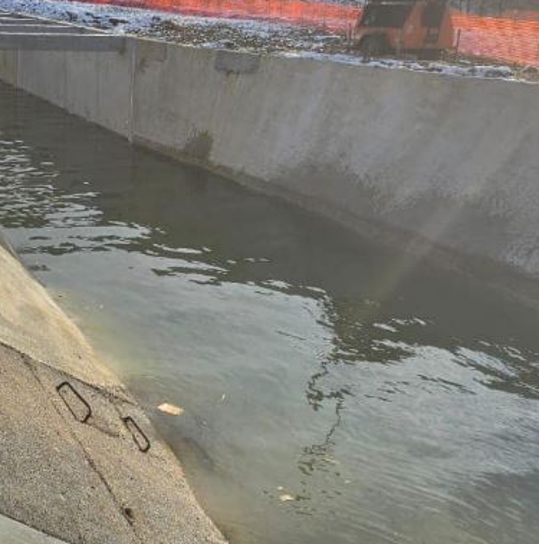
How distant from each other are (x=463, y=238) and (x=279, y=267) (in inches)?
105

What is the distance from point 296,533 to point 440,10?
20.0 meters

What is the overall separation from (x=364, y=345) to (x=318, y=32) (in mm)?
26024

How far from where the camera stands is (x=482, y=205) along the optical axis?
11.9m

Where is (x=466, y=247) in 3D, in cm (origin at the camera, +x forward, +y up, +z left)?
(1177, 37, -277)

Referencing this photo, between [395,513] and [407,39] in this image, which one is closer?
[395,513]

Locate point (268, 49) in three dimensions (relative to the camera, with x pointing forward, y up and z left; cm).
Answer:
(2419, 677, 4)

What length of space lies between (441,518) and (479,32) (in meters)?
22.4

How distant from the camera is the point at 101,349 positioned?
831 centimetres

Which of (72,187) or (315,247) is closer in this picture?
(315,247)

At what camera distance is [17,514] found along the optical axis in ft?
12.8

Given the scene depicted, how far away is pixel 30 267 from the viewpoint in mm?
10763

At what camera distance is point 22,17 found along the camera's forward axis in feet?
96.0

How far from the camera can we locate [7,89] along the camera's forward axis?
2658 centimetres

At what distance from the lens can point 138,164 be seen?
17809 mm

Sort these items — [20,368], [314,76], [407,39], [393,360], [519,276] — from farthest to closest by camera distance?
1. [407,39]
2. [314,76]
3. [519,276]
4. [393,360]
5. [20,368]

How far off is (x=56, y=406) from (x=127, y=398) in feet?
4.93

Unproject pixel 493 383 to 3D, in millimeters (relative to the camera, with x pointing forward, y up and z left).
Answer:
(8525, -1112, -2243)

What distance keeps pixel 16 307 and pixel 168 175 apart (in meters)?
9.93

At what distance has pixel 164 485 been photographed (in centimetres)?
554

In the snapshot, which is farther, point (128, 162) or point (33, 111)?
point (33, 111)

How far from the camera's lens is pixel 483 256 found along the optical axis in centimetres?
1152

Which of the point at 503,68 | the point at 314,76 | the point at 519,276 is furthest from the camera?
the point at 503,68
